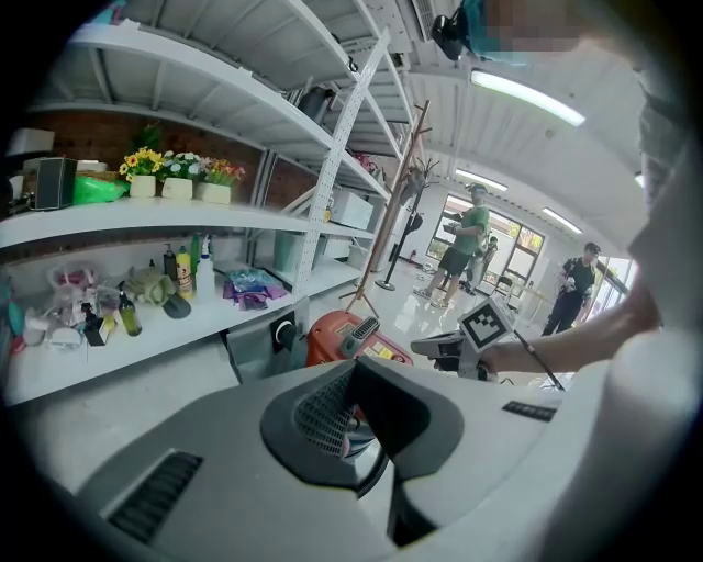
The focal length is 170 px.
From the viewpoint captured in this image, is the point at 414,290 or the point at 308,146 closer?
the point at 308,146

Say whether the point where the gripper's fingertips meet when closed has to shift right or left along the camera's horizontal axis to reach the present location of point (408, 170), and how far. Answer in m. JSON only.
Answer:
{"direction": "right", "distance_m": 0.363}

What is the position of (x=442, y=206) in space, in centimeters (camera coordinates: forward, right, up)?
(430.8, 261.9, 214.2)

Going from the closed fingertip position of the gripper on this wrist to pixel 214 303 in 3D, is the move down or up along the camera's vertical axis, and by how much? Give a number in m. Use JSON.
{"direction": "down", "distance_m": 0.054}

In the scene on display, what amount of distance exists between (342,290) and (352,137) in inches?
58.48

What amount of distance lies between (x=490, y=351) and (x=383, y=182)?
1.546 meters

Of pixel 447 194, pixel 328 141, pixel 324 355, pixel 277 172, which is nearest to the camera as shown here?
pixel 324 355

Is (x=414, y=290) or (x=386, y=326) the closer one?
(x=386, y=326)

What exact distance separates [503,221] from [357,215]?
209.23 inches

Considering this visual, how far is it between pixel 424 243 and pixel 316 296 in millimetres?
4335

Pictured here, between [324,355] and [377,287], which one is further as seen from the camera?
[377,287]

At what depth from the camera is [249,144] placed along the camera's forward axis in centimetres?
76.7

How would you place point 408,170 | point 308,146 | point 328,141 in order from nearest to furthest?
point 328,141 < point 308,146 < point 408,170

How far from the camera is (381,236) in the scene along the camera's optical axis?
3.713 feet

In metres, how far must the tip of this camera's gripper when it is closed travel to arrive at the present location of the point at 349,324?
0.314

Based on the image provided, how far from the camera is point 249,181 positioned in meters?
0.968

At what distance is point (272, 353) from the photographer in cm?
37.6

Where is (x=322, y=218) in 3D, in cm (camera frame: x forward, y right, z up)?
(86.4, -16.5, 33.1)

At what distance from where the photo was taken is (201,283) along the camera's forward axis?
21.97 inches

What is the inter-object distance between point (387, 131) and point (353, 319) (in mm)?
1350

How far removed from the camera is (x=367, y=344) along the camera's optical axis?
0.368 meters

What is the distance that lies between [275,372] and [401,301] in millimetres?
1697

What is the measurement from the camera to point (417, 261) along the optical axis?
491.0 cm

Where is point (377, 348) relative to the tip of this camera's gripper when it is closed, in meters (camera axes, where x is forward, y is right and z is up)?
(0.259, 0.049, -0.108)

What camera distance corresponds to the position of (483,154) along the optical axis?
2.252 metres

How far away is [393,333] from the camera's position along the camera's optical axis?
1226 millimetres

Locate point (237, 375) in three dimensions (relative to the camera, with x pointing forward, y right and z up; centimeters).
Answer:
(33.1, -28.6, -24.0)
